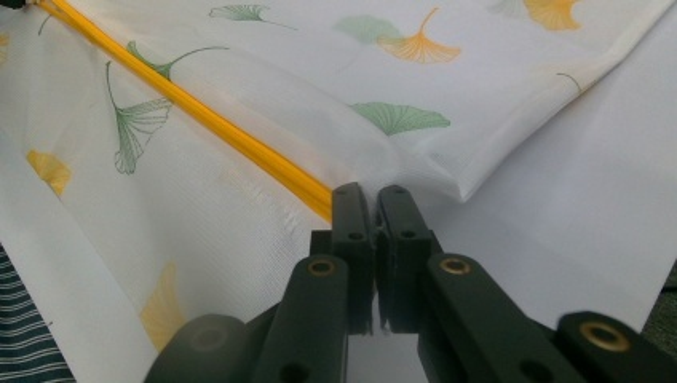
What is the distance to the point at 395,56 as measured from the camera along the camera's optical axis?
0.751 feet

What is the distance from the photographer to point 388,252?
0.261ft

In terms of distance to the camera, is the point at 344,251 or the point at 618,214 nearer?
the point at 344,251

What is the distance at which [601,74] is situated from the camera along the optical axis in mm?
200

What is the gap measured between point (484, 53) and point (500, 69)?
0.017m

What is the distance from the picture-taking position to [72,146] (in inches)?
8.40

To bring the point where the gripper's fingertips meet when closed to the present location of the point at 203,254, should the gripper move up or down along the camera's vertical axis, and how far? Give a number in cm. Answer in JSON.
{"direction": "down", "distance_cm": 2.2}

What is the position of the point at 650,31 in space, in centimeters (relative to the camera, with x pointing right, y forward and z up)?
(19.1, 21.1, 9.8)

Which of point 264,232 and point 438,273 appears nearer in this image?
point 438,273

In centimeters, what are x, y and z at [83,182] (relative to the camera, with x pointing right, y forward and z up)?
(-15.0, 20.3, 0.5)

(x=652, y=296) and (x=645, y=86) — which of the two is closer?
(x=652, y=296)

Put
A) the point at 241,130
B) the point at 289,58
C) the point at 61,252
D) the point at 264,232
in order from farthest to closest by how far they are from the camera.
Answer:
the point at 289,58, the point at 61,252, the point at 241,130, the point at 264,232

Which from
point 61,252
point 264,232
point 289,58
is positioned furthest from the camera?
point 289,58

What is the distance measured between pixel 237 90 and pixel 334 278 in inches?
5.14

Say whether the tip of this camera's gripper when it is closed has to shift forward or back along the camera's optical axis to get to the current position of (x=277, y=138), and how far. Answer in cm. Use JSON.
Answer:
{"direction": "forward", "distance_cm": 3.8}

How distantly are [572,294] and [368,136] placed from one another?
0.112 m

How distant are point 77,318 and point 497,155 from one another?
0.738ft

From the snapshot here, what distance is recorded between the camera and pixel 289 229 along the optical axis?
13.1 cm

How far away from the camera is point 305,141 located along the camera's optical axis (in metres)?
0.143

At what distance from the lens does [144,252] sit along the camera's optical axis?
174mm

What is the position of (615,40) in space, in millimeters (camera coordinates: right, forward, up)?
(170, 211, 92)

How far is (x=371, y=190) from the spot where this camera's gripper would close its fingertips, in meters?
0.010

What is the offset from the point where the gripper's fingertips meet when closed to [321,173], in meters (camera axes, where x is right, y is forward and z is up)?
(-0.015, 0.021, 0.013)

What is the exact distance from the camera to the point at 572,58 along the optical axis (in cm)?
20.9

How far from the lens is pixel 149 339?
160 mm

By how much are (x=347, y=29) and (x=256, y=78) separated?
0.350 feet

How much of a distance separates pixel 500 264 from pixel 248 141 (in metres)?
0.127
